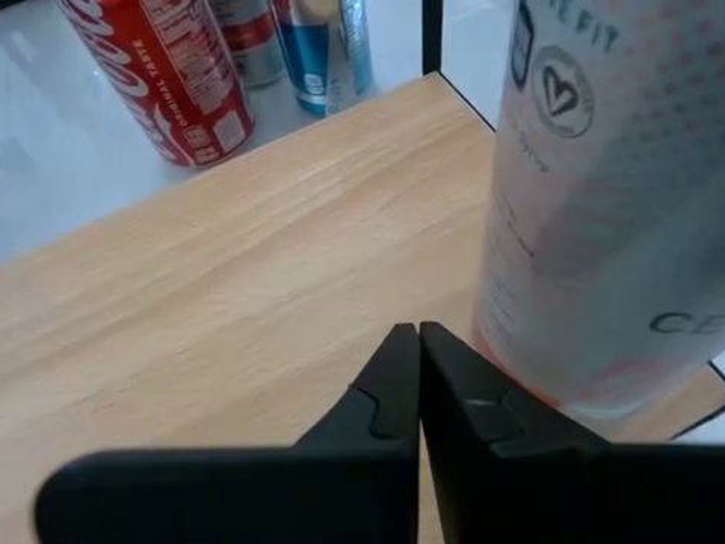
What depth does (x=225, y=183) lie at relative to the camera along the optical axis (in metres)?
0.23

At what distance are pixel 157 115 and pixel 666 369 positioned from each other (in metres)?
0.26

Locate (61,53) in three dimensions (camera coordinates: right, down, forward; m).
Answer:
(-0.243, -0.176, 0.395)

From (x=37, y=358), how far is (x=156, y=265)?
5.9 centimetres

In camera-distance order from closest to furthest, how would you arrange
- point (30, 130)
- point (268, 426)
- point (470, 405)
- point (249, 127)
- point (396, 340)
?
point (470, 405)
point (396, 340)
point (268, 426)
point (249, 127)
point (30, 130)

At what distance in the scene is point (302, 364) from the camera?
18.5cm

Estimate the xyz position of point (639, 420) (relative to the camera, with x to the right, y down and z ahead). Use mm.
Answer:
(94, 50, 164)

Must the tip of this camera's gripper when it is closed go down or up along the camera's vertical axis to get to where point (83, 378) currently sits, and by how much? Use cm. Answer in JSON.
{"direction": "down", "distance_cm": 2.3}

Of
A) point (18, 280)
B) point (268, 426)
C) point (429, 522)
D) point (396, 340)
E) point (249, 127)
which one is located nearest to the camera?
point (396, 340)

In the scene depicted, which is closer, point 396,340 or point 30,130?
point 396,340

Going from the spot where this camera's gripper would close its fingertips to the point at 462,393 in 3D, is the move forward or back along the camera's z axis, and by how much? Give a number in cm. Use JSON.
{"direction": "back", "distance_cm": 3.5}

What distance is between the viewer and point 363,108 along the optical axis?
0.815 ft

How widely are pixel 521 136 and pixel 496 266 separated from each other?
3.5cm

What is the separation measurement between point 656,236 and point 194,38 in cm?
23.5

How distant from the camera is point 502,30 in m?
0.35

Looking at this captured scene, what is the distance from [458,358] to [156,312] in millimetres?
156

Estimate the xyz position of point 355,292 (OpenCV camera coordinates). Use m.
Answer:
(-0.003, 0.008, 0.197)

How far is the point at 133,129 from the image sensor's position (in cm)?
33.1

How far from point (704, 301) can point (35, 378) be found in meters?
0.22

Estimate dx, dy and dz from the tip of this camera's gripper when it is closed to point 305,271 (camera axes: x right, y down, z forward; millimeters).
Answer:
(-36, -19, 96)

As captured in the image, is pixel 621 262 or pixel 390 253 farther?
pixel 390 253

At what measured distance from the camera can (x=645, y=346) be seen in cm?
8.9

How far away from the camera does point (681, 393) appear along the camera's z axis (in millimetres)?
166

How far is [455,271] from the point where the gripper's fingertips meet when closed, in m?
0.09

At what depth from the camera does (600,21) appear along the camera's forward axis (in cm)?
5.2

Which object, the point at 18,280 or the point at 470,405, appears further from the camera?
the point at 18,280

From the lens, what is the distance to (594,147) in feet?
0.20
